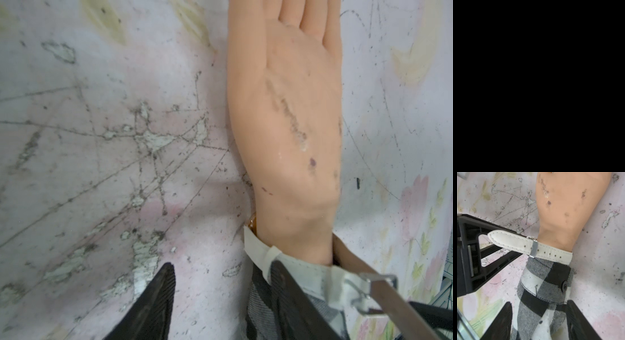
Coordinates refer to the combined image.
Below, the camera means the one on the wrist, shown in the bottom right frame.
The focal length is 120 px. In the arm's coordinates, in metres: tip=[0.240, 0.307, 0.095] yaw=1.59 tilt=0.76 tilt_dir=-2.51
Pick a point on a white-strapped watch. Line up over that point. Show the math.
White-strapped watch: at (545, 251)
Where the gripper would land: (553, 296)
Error right in the image: about -0.002 m
Error up in the image: about 0.044 m
Image right, in the arm's axes = (cos(yaw), sin(yaw)) = (cos(1.59), sin(1.59)) = (-0.019, 1.000)
Image up, in the arm's axes = (-sin(yaw), cos(yaw)) = (-1.000, -0.019)
Move = error right * image right + error up * image up = -0.002 * (-0.019, 1.000) + 0.044 * (-1.000, -0.019) = (-0.044, -0.003) m
Target = tip + move = (0.240, 0.307) + (-0.044, -0.003) = (0.196, 0.304) m
Distance to move = sqrt((-0.044)^2 + (-0.003)^2) = 0.044 m
Lined up to begin with (within 0.02 m)? 0.044 >= 0.02, so no
